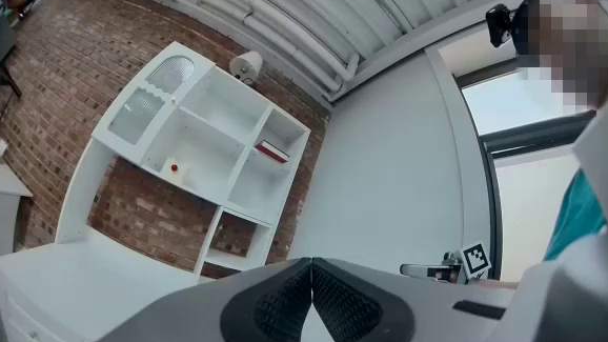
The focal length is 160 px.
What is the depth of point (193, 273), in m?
0.724
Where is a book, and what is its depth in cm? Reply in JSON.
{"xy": [267, 148], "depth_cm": 77.9}
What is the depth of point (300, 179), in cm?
130.5
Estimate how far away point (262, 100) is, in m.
0.869
